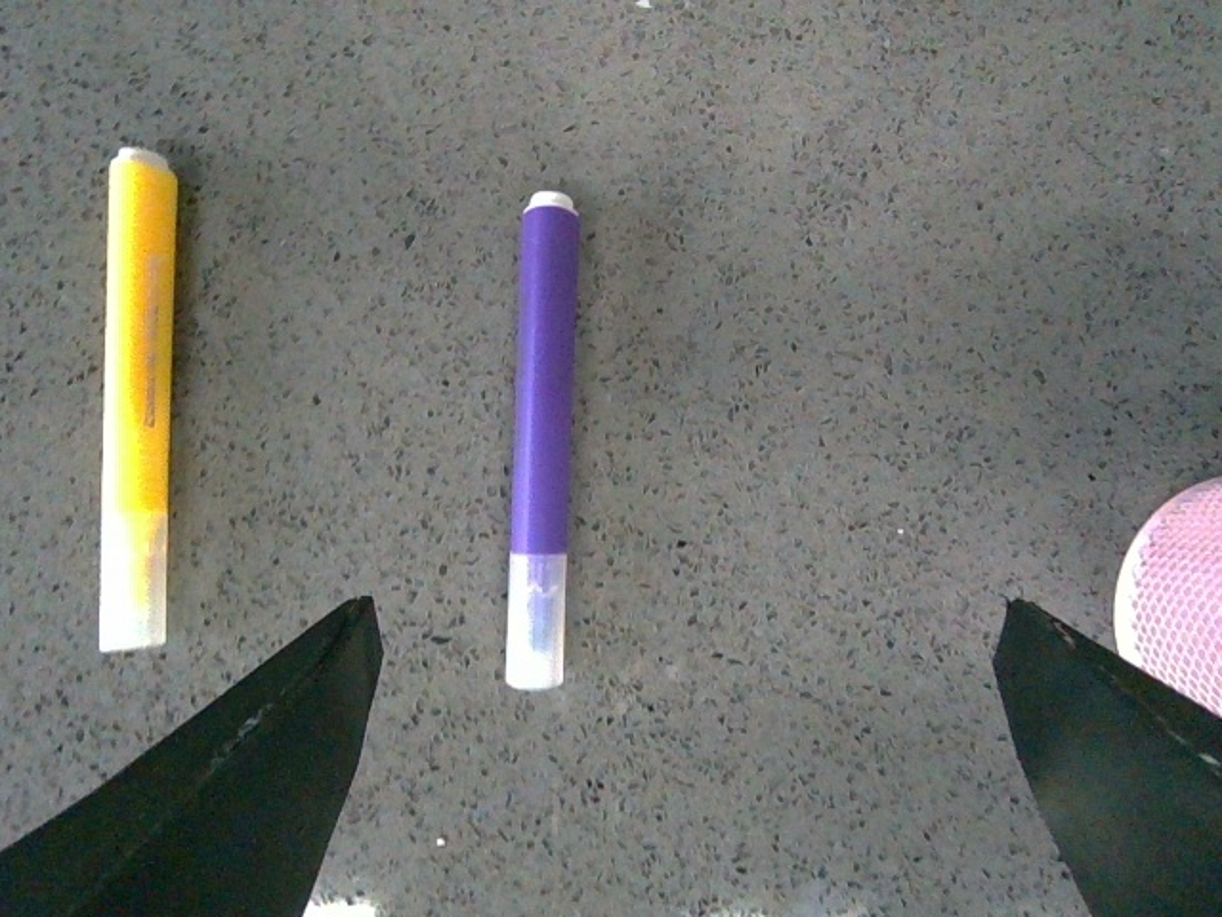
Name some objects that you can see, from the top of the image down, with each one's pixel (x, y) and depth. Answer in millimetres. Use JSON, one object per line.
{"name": "yellow marker", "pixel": [142, 188], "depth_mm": 197}
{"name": "purple marker", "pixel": [548, 268], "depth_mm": 204}
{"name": "pink round object", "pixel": [1169, 585], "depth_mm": 200}

